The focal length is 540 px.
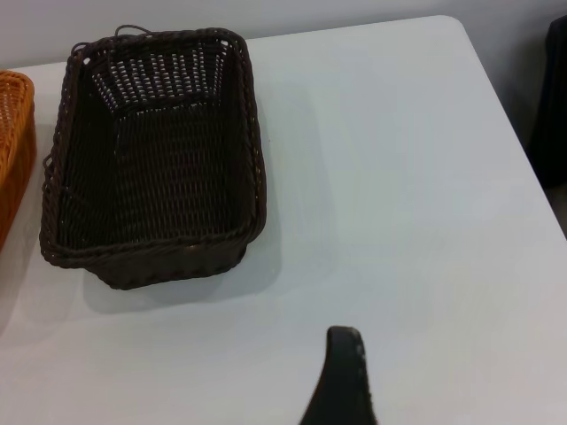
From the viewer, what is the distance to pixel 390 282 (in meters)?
0.524

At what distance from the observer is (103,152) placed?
603mm

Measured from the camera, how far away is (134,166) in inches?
24.36

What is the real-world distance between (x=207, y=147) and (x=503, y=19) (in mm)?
490

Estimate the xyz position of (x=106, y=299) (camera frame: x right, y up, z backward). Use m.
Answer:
(-0.168, -0.081, -0.531)

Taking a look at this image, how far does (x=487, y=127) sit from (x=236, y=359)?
387 mm

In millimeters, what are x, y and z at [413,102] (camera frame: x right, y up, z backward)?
(162, 139, -653)

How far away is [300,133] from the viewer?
0.636m

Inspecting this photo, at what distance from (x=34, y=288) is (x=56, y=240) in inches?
4.16

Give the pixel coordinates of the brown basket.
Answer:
(13, 150)

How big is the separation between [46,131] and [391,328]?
475mm

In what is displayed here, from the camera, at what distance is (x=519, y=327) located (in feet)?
1.616

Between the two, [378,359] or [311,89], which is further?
[311,89]

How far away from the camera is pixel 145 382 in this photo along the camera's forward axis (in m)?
0.484

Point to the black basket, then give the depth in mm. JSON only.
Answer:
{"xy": [156, 169], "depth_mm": 614}

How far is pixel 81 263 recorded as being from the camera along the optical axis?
0.455m

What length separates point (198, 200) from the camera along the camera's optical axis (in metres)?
0.587
